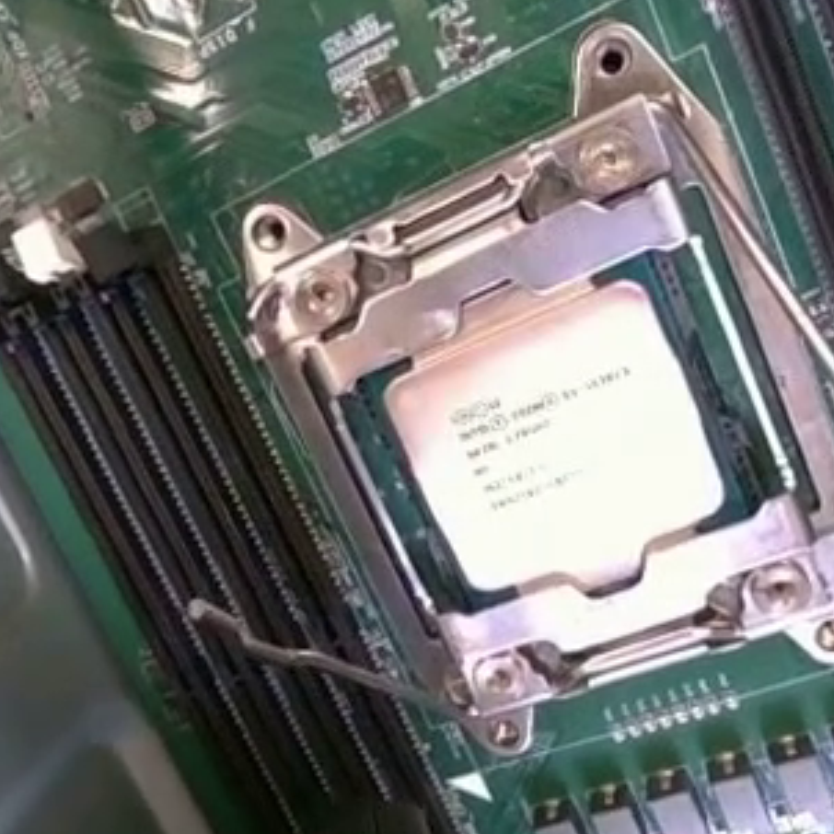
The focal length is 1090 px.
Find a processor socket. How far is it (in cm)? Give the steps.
Pixel: (550, 396)
Edge pixels: (346, 529), (783, 316)
Span in the image = sqrt((783 - 346)**2 + (529 - 316)**2) = 486 px
Physical span ~ 7.6 cm
Distance = focal length * physical span / span in the image = 1090 * 7.6 / 486 = 17.0 cm
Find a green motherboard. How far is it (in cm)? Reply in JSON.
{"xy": [200, 40], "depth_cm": 16.8}
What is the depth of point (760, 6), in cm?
14.4
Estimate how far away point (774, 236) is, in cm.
15.4
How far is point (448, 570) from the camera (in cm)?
18.1
